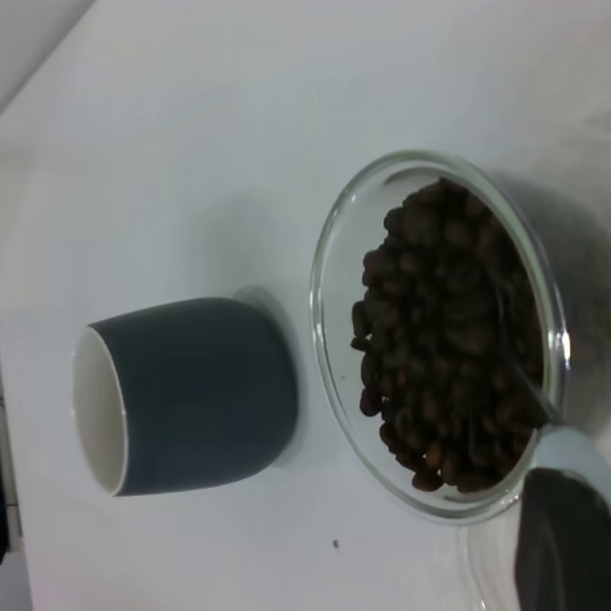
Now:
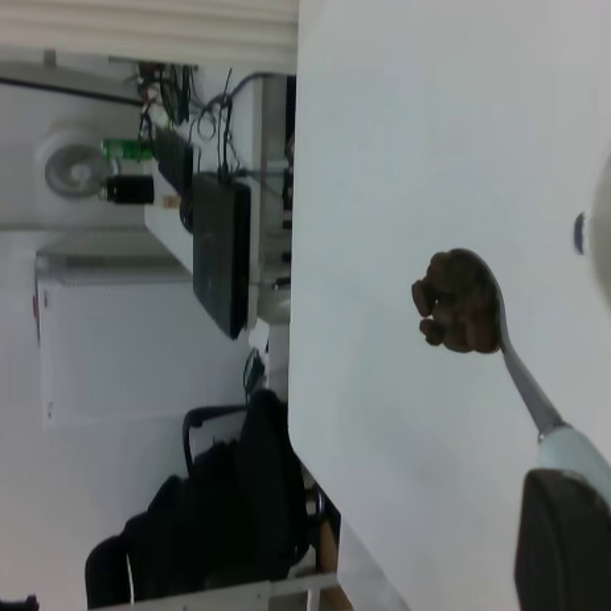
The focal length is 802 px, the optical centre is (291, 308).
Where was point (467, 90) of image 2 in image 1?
[87, 318]
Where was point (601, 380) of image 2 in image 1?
[183, 514]
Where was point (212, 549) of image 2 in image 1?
out of view
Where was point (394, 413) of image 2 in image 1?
[96, 587]
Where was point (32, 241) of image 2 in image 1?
out of view
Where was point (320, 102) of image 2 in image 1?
[11, 335]
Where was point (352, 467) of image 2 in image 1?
out of view
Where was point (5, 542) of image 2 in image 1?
out of view
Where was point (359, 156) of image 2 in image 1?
[40, 375]
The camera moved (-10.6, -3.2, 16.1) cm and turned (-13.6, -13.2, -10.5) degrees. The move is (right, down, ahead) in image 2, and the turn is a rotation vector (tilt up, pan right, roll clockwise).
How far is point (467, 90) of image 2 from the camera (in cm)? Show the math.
In image 1: (87, 318)
Lens distortion: small
With the camera's turn undone = (87, 318) rotated by (13.6, 13.2, 10.5) degrees = (292, 107)
Parallax in x = 292 - 467 = -175 px
Pixels from centre = 292 - 291 = 1 px
Depth = (focal length * move right - pixels from centre * move ahead) / parallax = (802 * (-10.6) - 1 * 16.1) / (-175) = (-8501.2 - 16.1) / (-175) = -8517.3 / (-175) = 48.7 cm
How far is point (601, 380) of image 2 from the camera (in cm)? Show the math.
In image 1: (183, 514)
Lens distortion: small
With the camera's turn undone = (183, 514) rotated by (13.6, 13.2, 10.5) degrees = (352, 313)
Parallax in x = 352 - 601 = -249 px
Pixels from centre = 352 - 291 = 61 px
Depth = (focal length * move right - pixels from centre * move ahead) / parallax = (802 * (-10.6) - 61 * 16.1) / (-249) = (-8501.2 - 982.1) / (-249) = -9483.3 / (-249) = 38.1 cm
